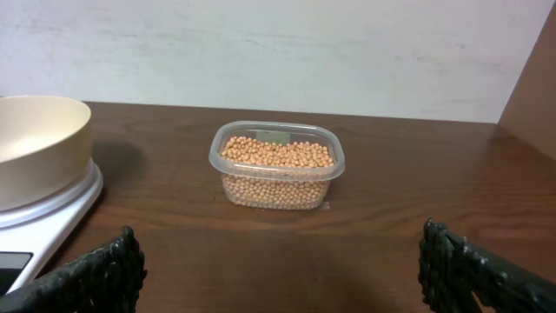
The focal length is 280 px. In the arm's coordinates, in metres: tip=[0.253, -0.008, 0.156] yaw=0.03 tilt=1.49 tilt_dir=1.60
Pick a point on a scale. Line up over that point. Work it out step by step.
Scale: pixel (37, 224)
Where the gripper would land: below the picture
Offset right in the picture ≈ -0.231 m
Offset up in the picture ≈ 0.140 m
Picture right, in the arm's axes = (cos(yaw), sin(yaw)) = (cos(0.03), sin(0.03)) = (1.000, 0.030)
Picture up, in the arm's axes = (-sin(yaw), cos(yaw)) = (-0.030, 1.000)
Move = offset right × picture right + offset up × picture up = -0.231 × (1.000, 0.030) + 0.140 × (-0.030, 1.000) = (-0.235, 0.133) m
Target = tip + move = (0.253, -0.008) + (-0.235, 0.133) = (0.018, 0.125) m
Distance to move = √((-0.235)² + 0.133²) = 0.270 m
Lined up before moving (within 0.02 m)? 0.270 ≥ 0.02, so no
